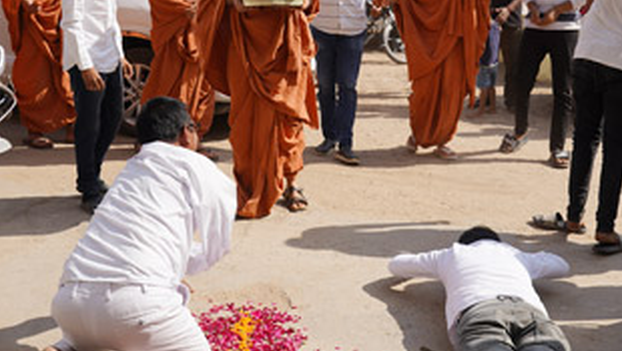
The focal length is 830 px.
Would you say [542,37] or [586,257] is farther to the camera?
[542,37]

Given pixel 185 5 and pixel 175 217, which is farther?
pixel 185 5

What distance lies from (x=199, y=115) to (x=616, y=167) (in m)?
3.15

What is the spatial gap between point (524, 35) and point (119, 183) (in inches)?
176

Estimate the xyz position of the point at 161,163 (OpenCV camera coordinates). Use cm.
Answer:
(-54, -4, 304)

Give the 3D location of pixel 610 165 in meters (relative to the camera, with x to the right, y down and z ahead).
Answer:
(1.61, -0.05, 4.39)

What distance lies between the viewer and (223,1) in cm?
499

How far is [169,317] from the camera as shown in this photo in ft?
9.47

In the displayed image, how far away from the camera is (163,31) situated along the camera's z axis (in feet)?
19.5

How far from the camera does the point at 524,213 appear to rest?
5.26 metres

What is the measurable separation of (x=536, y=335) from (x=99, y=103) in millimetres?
3105

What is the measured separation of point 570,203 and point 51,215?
3083 millimetres

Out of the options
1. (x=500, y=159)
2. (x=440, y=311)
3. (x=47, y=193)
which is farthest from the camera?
(x=500, y=159)

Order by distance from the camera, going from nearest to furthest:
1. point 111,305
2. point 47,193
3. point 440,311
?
point 111,305, point 440,311, point 47,193

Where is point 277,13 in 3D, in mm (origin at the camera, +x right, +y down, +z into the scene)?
(-199, -983, 5002)

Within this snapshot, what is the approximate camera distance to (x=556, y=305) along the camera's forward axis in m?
3.80

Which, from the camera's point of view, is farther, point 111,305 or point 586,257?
point 586,257

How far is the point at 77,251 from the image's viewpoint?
9.72 ft

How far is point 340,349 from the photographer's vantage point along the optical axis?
3372mm

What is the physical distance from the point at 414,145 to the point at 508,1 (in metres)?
2.23

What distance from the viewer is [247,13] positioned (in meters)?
4.99

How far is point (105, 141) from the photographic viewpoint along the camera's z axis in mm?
5225

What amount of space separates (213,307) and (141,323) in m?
0.95
